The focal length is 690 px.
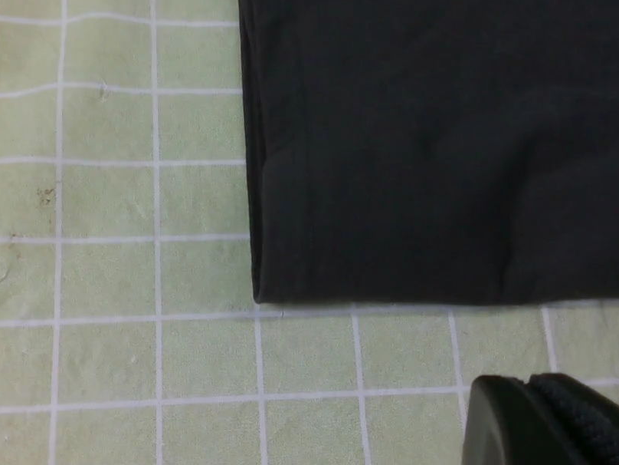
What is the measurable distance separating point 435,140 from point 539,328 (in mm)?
108

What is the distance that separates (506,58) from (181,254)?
0.205 meters

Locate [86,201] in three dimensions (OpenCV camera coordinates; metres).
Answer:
(-0.110, -0.015, 0.334)

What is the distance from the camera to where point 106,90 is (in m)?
0.349

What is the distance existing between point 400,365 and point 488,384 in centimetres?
23.0

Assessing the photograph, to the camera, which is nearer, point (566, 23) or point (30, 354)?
point (30, 354)

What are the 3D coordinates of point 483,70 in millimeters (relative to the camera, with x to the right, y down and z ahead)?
(93, -87, 384)

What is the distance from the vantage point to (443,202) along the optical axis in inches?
14.13

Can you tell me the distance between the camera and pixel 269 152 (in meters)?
0.353

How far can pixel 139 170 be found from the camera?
1.128 feet

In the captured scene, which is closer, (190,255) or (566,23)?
(190,255)

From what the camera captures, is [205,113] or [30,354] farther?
[205,113]

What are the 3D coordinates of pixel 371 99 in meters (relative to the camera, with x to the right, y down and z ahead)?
(0.033, -0.070, 0.370)

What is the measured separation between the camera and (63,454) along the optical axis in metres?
0.303

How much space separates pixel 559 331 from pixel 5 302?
26.9cm

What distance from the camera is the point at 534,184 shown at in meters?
0.371

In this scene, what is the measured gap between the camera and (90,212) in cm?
33.3

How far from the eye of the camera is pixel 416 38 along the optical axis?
0.382 metres

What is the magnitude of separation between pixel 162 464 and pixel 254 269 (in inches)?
3.94

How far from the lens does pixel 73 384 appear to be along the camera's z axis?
12.27 inches

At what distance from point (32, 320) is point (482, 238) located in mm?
224
